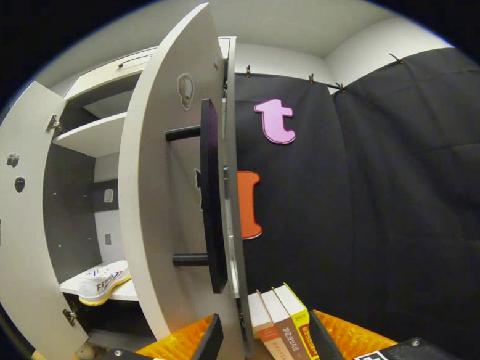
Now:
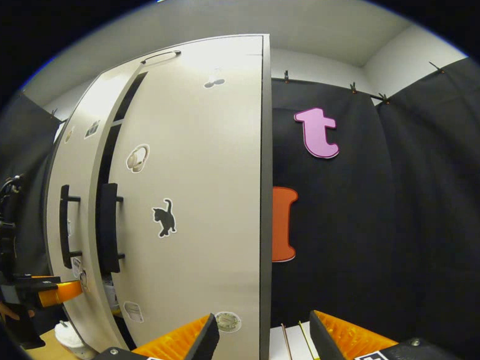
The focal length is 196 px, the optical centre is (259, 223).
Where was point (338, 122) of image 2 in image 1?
[295, 110]
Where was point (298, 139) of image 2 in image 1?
[258, 128]
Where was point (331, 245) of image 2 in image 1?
[293, 220]
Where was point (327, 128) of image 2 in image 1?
[285, 116]
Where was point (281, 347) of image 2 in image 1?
[260, 309]
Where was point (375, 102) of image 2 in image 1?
[331, 91]
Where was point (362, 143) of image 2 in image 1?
[318, 129]
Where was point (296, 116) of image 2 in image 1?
[256, 107]
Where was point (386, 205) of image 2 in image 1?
[342, 183]
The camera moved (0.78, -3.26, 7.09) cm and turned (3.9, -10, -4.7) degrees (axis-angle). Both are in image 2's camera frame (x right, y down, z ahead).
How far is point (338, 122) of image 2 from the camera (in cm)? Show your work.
Match in image 1: (295, 110)
Lens distortion: too large to triangulate
Depth by eye: about 70.4 cm
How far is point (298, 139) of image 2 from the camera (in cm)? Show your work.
Match in image 1: (258, 128)
Lens distortion: too large to triangulate
Depth by eye: about 69.2 cm
